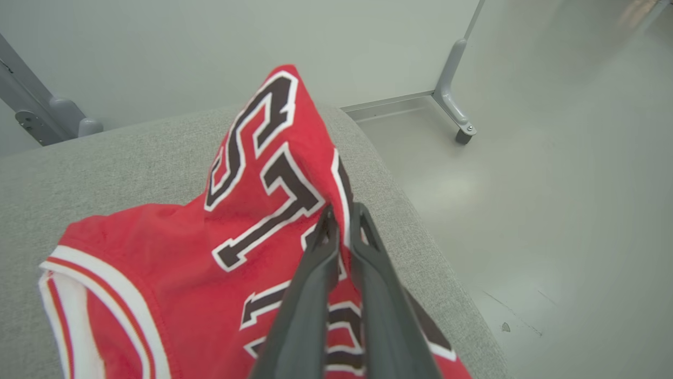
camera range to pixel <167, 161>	25.6 centimeters.
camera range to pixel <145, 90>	55.2 centimeters.
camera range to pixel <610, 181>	72.0 centimeters.
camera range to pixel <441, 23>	70.8 centimeters.
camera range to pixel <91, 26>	43.4 centimeters.
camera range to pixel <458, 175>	71.7 centimeters.
